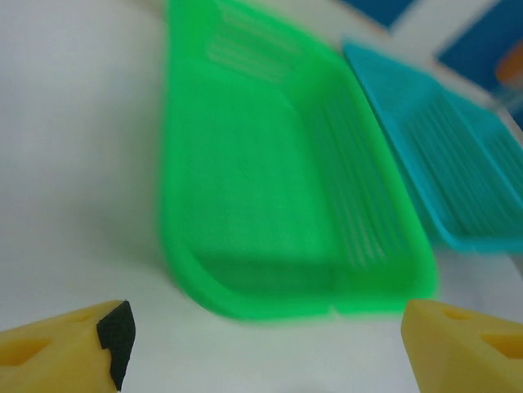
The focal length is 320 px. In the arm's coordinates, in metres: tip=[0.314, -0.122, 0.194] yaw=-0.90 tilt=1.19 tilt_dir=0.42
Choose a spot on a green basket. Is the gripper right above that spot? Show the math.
Green basket: at (289, 220)
Where the gripper would land: (130, 391)
Gap right in the image ≈ 0.131 m
Gap up in the image ≈ 0.173 m
Image right, in the arm's axes = (cos(yaw), sin(yaw)) = (cos(-0.90), sin(-0.90)) = (0.622, -0.783)
Image up, in the arm's axes = (-sin(yaw), cos(yaw)) = (0.783, 0.622)
Move = gap right × image right + gap up × image up = 0.131 × (0.622, -0.783) + 0.173 × (0.783, 0.622) = (0.217, 0.005) m
Target = tip + move = (0.314, -0.122) + (0.217, 0.005) = (0.531, -0.117) m
Length of the move = √(0.217² + 0.005²) = 0.217 m
Lined up (within 0.02 m)? 0.217 ≥ 0.02, so no
